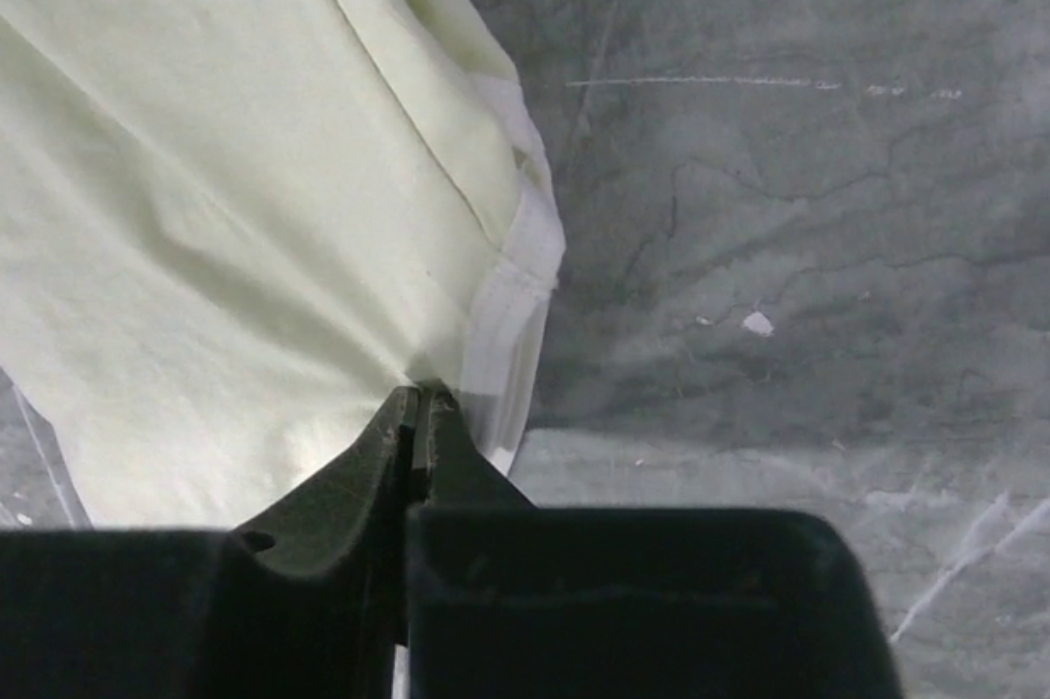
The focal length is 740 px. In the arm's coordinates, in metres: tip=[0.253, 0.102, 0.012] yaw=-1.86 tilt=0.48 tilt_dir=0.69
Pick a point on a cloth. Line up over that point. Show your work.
Cloth: at (177, 102)
Where the gripper would land: (433, 395)
Gap right in the picture ≈ -0.048 m
Gap up in the picture ≈ 0.057 m
Picture right, in the arm's axes = (cos(yaw), sin(yaw)) = (cos(-1.86), sin(-1.86)) = (-0.285, -0.958)
Picture up, in the arm's axes = (-sin(yaw), cos(yaw)) = (0.958, -0.285)
Move = gap right × picture right + gap up × picture up = -0.048 × (-0.285, -0.958) + 0.057 × (0.958, -0.285) = (0.068, 0.030) m
New position = tip + move = (0.253, 0.102) + (0.068, 0.030) = (0.321, 0.132) m
Distance to move = √(0.068² + 0.030²) = 0.074 m
Lined up before moving (within 0.02 m)? 0.074 ≥ 0.02, so no
